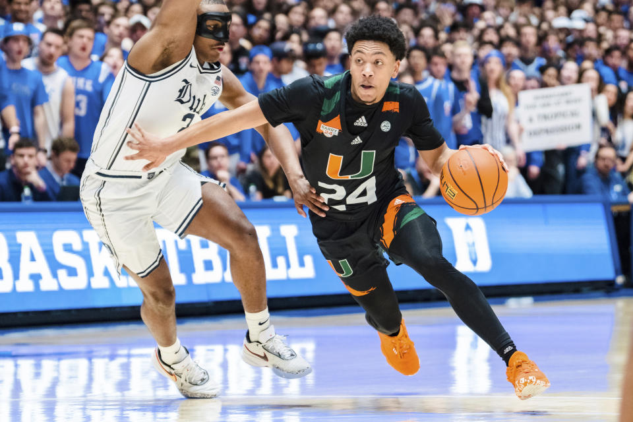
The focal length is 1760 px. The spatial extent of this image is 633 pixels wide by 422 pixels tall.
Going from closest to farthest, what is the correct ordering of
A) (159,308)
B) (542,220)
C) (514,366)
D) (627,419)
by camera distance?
(627,419) → (514,366) → (159,308) → (542,220)

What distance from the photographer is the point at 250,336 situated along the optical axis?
444 inches

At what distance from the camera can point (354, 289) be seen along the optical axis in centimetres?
1127

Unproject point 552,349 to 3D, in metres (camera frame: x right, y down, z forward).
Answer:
(1.89, 1.11, 14.12)

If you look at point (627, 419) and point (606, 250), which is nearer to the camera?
point (627, 419)

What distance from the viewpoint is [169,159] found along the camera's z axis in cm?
1096

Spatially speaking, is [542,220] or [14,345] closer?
[14,345]

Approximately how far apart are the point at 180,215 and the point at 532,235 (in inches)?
469

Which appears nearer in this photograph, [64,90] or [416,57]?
[64,90]

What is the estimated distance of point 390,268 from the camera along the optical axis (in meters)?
20.9

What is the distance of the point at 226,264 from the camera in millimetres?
19203

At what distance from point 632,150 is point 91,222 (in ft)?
53.9

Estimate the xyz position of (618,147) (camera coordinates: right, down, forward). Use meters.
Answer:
(4.60, -0.97, 26.81)

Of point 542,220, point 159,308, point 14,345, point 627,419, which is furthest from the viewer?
point 542,220

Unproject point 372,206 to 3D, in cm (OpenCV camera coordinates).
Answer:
(34, -3, 1070)

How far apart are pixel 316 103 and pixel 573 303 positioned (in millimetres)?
11912

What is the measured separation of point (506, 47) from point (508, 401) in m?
17.0

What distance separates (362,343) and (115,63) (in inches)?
209

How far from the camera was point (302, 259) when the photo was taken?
2002 cm

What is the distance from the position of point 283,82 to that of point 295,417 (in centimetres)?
1274

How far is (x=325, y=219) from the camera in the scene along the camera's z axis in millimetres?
11000

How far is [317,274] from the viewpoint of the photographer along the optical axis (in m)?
20.3

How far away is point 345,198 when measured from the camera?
1066cm
